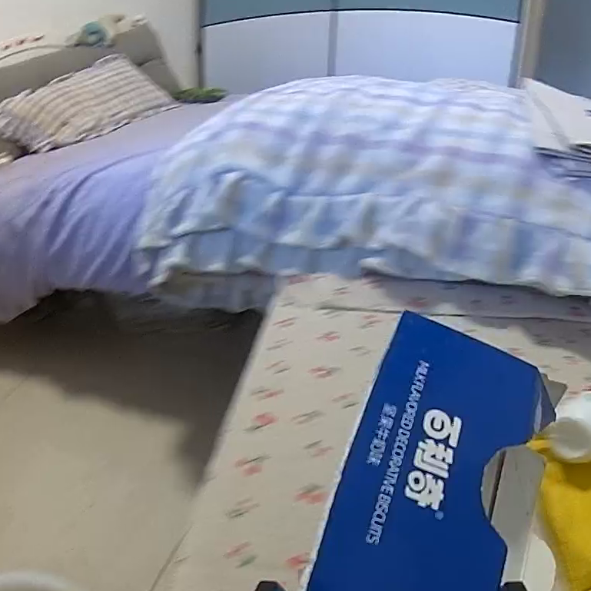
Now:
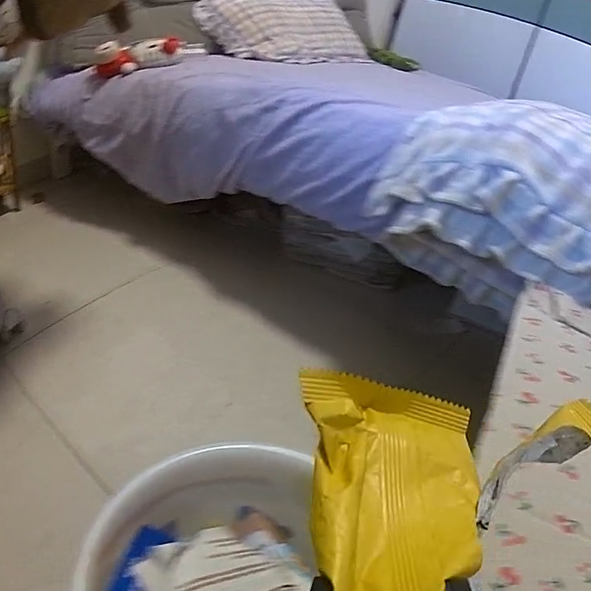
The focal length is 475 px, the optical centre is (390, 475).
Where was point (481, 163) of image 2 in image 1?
[207, 177]
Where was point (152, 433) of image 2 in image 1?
[33, 555]
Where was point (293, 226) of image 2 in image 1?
[119, 301]
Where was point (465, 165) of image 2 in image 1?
[195, 187]
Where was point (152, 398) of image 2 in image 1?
[27, 520]
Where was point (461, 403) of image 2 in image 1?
hidden
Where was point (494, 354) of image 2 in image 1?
hidden
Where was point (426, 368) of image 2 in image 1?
hidden
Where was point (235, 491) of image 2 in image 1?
out of view
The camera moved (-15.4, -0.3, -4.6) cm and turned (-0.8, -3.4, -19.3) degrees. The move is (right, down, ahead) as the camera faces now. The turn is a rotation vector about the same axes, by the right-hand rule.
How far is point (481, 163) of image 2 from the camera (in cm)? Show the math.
Same point in image 1: (207, 177)
Lens distortion: too large to triangulate
Depth by eye ≈ 43.6 cm
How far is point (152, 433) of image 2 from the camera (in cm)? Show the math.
Same point in image 1: (33, 555)
Lens distortion: too large to triangulate
Depth by eye ≈ 61.0 cm
